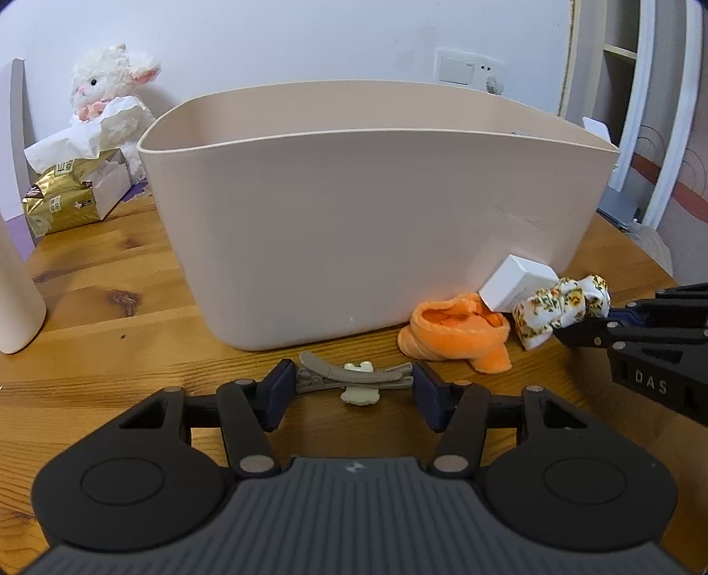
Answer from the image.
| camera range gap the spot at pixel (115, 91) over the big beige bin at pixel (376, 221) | 17.7cm |
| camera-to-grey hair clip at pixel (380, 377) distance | 15.2cm |
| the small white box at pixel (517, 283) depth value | 16.1cm |
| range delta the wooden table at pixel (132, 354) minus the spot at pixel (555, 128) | -5.2cm |
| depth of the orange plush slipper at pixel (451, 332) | 15.5cm |
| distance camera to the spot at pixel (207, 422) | 9.1cm |
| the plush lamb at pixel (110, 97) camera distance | 30.4cm |
